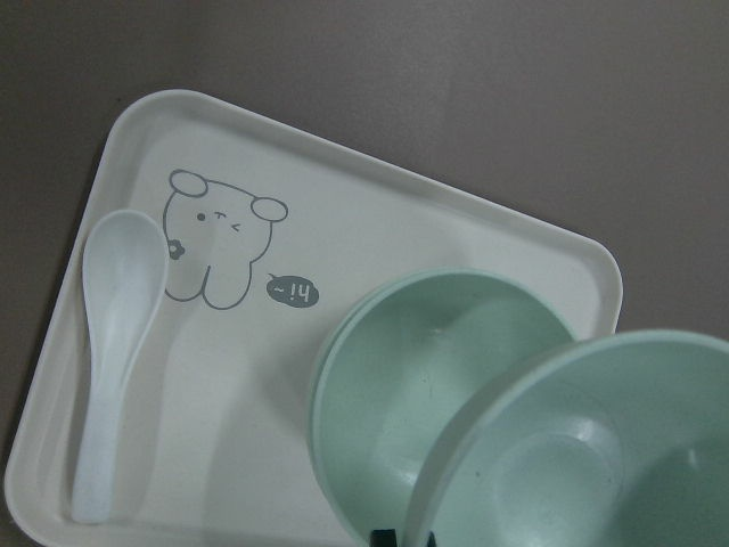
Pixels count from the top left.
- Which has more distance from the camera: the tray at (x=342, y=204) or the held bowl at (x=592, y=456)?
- The tray
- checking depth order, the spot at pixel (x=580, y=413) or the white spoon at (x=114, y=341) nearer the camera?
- The spot at pixel (x=580, y=413)
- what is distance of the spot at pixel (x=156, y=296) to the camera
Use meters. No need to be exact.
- About 0.25 m
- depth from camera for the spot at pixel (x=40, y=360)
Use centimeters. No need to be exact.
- About 24 cm
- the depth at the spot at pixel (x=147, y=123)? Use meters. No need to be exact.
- About 0.25 m
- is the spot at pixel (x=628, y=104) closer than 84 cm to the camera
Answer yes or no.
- Yes
